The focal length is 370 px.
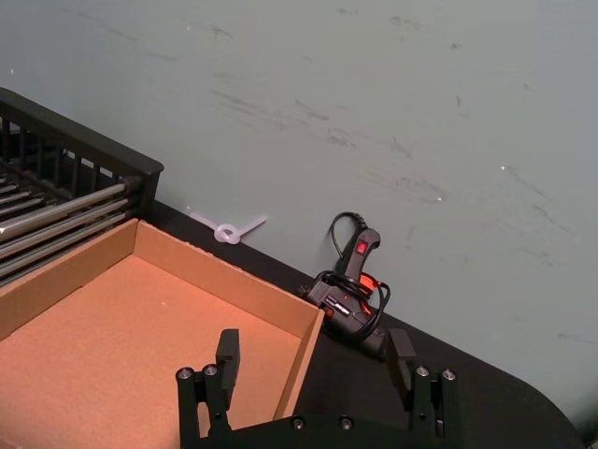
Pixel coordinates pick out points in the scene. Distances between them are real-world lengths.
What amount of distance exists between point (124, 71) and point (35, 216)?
0.25m

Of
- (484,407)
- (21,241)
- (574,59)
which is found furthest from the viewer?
(484,407)

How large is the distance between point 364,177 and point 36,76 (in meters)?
0.43

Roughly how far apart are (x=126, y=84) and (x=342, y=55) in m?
0.26

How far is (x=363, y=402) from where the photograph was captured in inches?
12.41

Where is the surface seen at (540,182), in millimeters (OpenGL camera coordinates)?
(227, 44, -346)

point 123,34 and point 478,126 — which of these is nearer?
point 478,126

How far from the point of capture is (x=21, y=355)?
24.1 cm

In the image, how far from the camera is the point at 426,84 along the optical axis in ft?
1.12

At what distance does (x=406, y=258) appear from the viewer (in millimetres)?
412

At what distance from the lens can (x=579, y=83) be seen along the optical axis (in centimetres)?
31.0

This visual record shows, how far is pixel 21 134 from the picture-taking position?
0.36m

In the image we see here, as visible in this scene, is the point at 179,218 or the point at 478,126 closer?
the point at 478,126

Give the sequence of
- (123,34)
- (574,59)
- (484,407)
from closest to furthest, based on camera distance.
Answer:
(574,59)
(484,407)
(123,34)

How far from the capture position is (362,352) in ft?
1.22

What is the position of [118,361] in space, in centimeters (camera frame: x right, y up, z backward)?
(-13.1, -9.5, -26.2)

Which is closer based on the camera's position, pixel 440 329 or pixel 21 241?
pixel 21 241

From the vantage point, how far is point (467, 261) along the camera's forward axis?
394 millimetres

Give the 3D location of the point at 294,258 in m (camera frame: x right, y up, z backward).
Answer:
(-0.008, -0.035, -0.453)

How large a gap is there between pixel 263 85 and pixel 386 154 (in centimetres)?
14.8

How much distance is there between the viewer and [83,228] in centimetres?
29.8

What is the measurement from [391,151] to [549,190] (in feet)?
0.50

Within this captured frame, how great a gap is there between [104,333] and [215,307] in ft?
0.32
